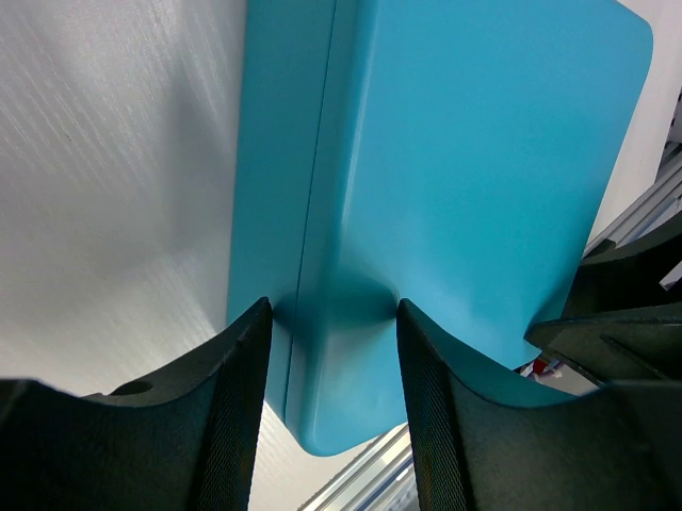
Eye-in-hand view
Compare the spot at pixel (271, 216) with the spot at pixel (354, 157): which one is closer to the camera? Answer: The spot at pixel (354, 157).
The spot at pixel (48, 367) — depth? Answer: About 147 millimetres.
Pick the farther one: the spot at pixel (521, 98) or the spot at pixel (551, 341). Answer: The spot at pixel (551, 341).
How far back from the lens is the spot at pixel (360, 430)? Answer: About 167 millimetres.
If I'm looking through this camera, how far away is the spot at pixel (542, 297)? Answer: About 223 millimetres.
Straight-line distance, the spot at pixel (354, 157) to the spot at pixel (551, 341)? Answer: About 170 millimetres.
